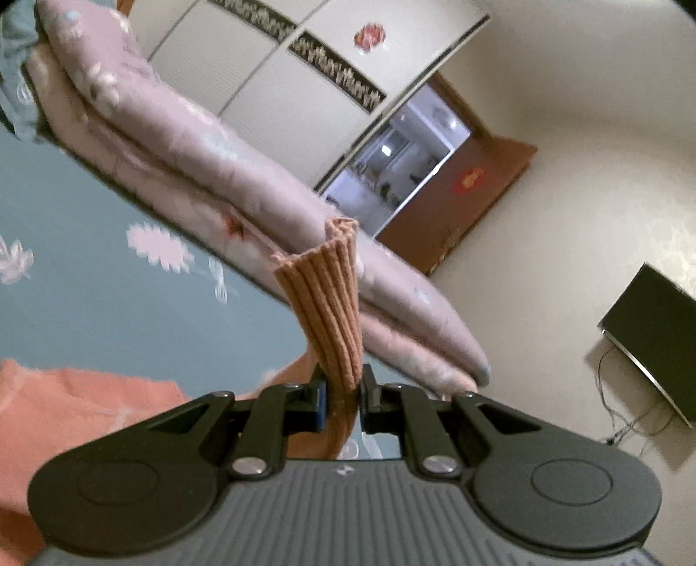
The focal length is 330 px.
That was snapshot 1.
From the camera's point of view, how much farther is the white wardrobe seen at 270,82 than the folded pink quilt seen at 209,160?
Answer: 110.7 centimetres.
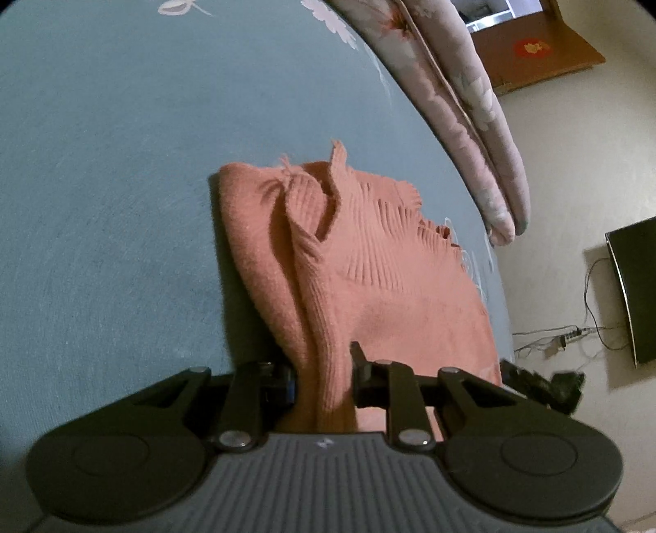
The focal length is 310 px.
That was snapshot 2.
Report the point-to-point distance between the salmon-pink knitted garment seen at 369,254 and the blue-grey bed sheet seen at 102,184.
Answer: 14.2 centimetres.
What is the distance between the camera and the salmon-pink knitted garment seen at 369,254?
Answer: 17.9 centimetres.
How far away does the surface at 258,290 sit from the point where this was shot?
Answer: 11.9 centimetres.
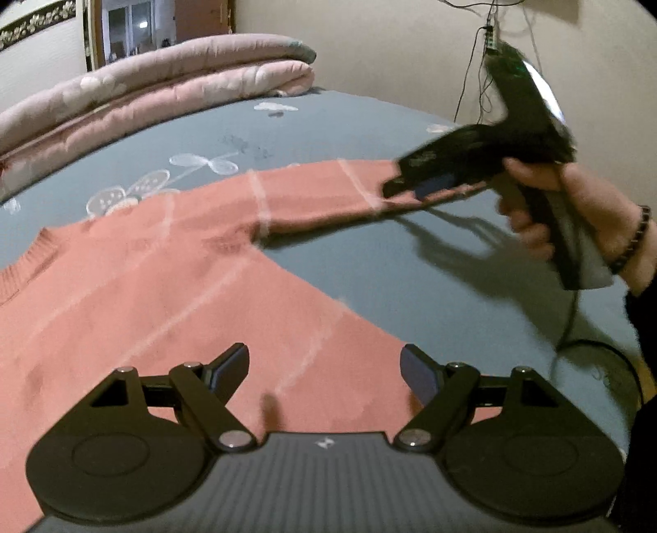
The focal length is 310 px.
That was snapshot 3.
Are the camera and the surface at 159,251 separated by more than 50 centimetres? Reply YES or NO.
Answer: NO.
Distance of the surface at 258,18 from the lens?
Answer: 140.4 centimetres.
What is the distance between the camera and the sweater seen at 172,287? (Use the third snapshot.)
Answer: 22.0 centimetres.
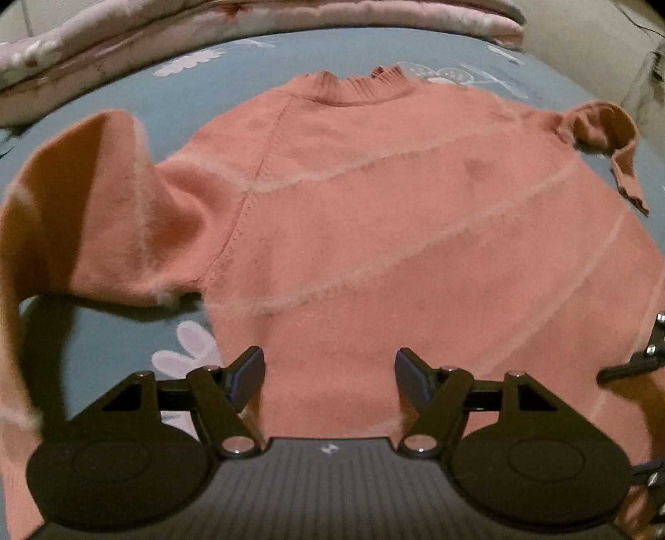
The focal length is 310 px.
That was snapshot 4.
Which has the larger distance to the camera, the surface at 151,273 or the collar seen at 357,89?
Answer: The collar seen at 357,89.
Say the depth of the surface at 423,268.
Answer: 20.1 centimetres.
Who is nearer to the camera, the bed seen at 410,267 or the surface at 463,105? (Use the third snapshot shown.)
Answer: The bed seen at 410,267.
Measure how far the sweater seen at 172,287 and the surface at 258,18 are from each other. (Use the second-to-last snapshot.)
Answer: 206.4 centimetres.
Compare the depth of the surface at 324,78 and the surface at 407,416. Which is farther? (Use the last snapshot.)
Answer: The surface at 324,78.
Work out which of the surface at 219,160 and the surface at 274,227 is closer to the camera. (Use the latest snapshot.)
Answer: The surface at 274,227.
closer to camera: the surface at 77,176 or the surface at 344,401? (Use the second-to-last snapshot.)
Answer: The surface at 344,401.
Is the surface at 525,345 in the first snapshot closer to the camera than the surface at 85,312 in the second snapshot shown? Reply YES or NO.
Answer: NO.
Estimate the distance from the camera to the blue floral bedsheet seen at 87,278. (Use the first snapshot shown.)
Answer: 35.1 centimetres.
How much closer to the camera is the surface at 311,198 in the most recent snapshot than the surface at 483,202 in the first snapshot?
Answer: 197.5 centimetres.
